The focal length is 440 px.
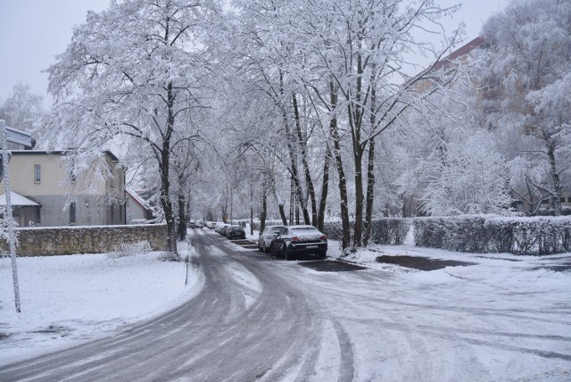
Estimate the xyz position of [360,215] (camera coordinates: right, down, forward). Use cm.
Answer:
(312, 101, 1830)

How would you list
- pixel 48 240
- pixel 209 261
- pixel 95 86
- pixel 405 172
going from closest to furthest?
pixel 95 86
pixel 209 261
pixel 48 240
pixel 405 172

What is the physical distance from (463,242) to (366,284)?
8.16 m

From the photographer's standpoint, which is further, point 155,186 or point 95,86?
point 155,186

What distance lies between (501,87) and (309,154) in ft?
50.6

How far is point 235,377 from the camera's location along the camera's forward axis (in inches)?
184

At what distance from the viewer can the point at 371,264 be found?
15.8 meters

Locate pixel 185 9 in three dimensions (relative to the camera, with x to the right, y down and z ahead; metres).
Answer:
(-4.04, -7.31, 17.83)

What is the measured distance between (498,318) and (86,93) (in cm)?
1630

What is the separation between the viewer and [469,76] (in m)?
16.6

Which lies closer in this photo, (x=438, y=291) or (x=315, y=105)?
(x=438, y=291)

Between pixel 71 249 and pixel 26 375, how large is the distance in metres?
21.8

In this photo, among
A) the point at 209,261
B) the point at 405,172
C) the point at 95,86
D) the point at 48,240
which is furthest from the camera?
the point at 405,172

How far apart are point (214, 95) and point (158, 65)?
324cm

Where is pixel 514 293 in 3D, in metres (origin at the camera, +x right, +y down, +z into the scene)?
(4.64, 2.07, 8.98)

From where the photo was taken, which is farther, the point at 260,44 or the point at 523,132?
the point at 523,132

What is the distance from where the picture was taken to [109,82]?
55.5ft

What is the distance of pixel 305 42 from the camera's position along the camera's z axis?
1806 centimetres

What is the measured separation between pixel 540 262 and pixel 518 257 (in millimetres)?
1895

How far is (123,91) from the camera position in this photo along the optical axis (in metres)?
17.2

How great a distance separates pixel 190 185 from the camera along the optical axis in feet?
118

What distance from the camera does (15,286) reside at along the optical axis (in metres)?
8.24

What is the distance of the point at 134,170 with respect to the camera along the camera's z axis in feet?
64.1
